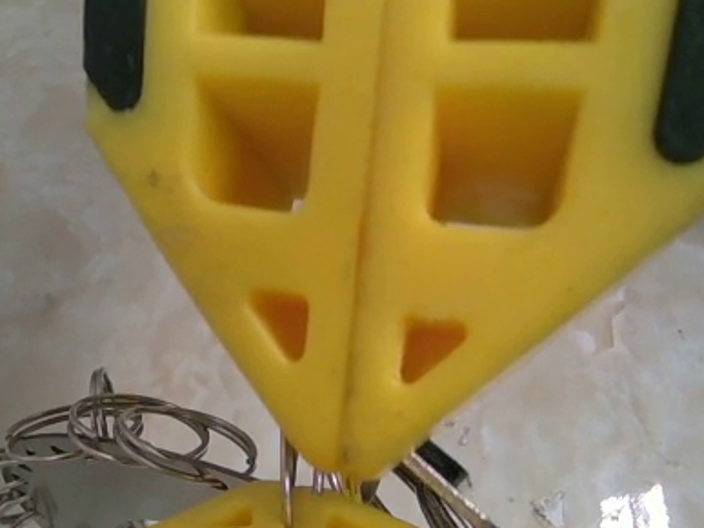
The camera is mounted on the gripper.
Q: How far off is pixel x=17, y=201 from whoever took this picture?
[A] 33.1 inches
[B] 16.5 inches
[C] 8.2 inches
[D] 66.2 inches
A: B
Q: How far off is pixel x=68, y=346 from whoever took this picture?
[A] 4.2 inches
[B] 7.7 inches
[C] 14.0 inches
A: C
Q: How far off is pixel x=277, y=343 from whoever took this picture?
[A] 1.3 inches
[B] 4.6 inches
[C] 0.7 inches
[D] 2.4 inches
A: D
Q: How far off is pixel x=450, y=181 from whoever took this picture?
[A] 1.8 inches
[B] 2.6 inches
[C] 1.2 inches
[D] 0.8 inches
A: B
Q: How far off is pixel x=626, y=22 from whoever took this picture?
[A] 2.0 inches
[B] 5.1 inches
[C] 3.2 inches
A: A
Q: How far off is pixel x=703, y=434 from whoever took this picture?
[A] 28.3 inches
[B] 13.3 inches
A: B
